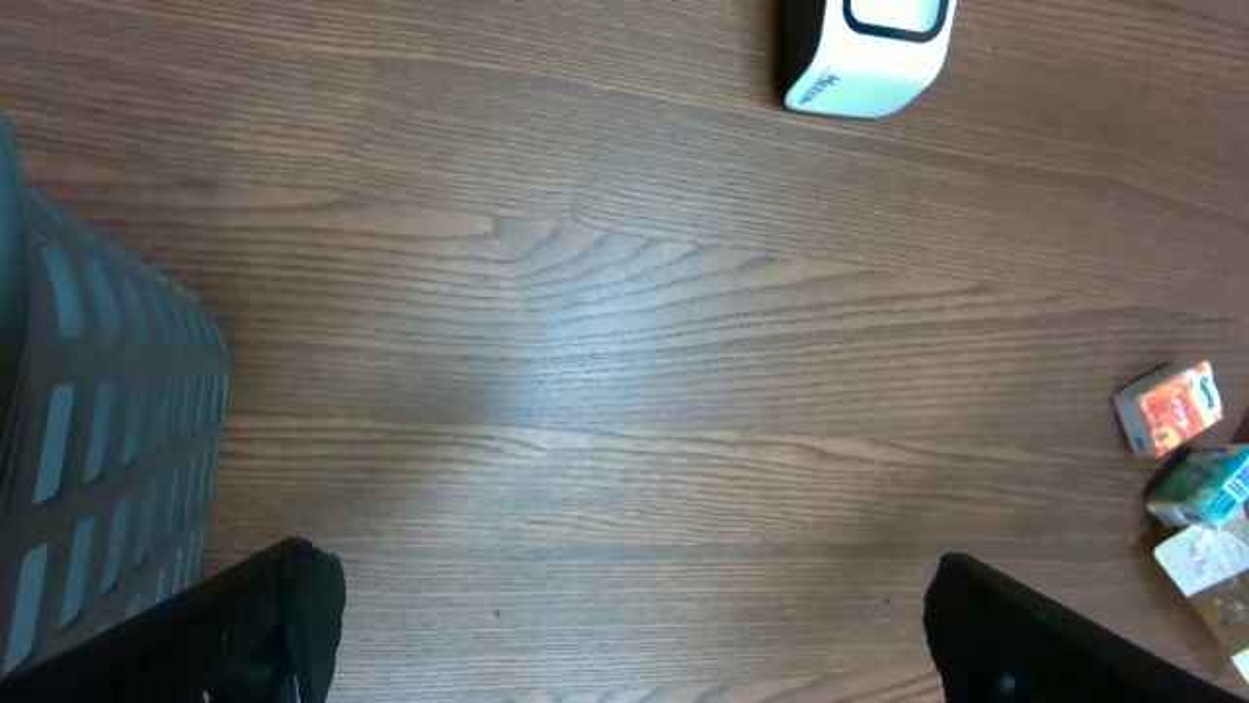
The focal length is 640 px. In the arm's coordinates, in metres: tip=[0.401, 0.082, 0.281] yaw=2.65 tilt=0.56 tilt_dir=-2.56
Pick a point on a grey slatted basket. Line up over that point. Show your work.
Grey slatted basket: at (114, 360)
Where the gripper would land: (482, 422)
Offset right in the image ≈ -0.114 m
Offset up in the image ≈ 0.032 m
Image right, in the arm's axes = (cos(yaw), sin(yaw)) = (cos(2.65), sin(2.65)) = (-0.882, 0.472)
Image up, in the arm's axes = (-sin(yaw), cos(yaw)) = (-0.472, -0.882)
Move = offset right × image right + offset up × image up = -0.114 × (-0.882, 0.472) + 0.032 × (-0.472, -0.882) = (0.085, -0.082) m
New position = tip + move = (0.401, 0.082) + (0.085, -0.082) = (0.486, 0.000) m
Length of the move = √(0.085² + (-0.082)²) = 0.118 m
Lined up before the move (within 0.02 m)? 0.118 ≥ 0.02, so no
